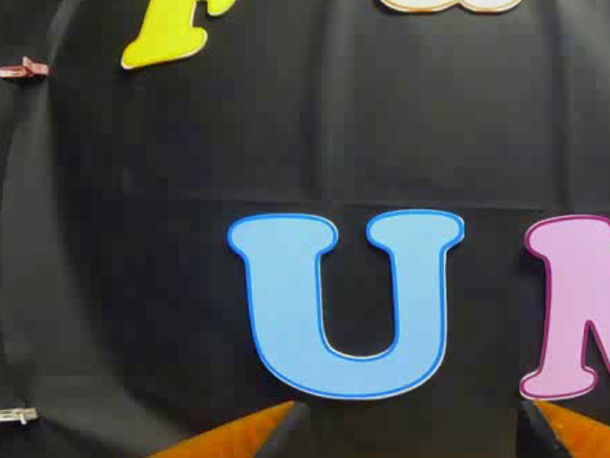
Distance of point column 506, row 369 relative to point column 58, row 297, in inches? 27.5 inches
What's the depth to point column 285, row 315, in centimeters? 55.4 centimeters
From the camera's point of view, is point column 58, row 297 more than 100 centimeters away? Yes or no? no
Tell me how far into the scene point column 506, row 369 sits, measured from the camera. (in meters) 0.485 meters
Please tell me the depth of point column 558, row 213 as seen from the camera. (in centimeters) 44.9 centimeters
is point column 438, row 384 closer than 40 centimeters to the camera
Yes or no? no
